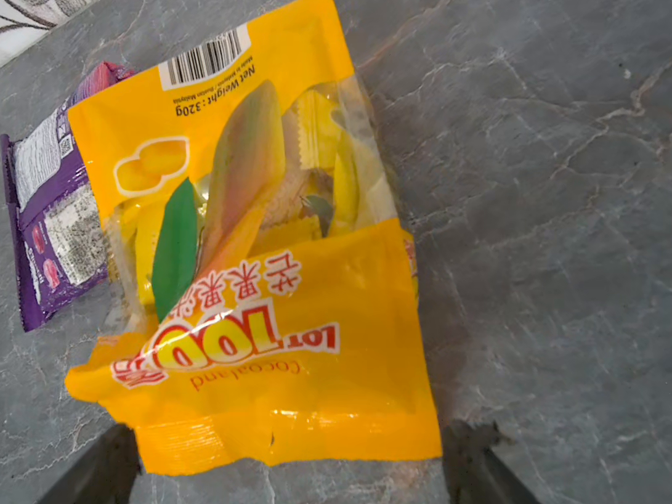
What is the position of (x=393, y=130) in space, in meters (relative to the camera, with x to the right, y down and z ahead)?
(0.026, -0.055, 0.199)

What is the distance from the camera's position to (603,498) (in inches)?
5.85

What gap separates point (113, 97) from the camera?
0.170 m

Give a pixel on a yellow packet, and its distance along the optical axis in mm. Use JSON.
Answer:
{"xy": [253, 254], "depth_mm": 126}

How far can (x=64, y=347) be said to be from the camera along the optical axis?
0.261 meters

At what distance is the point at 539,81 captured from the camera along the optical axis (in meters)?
0.178

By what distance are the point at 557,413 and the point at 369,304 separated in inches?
3.10

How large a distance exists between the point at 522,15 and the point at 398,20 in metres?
0.056

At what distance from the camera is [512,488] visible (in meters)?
0.074

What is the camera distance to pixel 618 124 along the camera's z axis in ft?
0.540

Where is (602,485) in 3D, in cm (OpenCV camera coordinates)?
(8.1, 6.7, 14.9)

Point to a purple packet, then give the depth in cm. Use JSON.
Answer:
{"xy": [51, 220], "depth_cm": 24.7}

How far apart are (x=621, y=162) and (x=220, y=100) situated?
6.04 inches

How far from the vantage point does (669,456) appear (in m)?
0.145

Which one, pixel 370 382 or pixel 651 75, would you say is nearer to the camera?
pixel 370 382

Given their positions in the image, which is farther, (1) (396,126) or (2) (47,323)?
(2) (47,323)

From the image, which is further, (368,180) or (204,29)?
(204,29)

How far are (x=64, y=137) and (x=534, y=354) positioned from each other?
27.7 centimetres

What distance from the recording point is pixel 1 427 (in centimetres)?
27.1
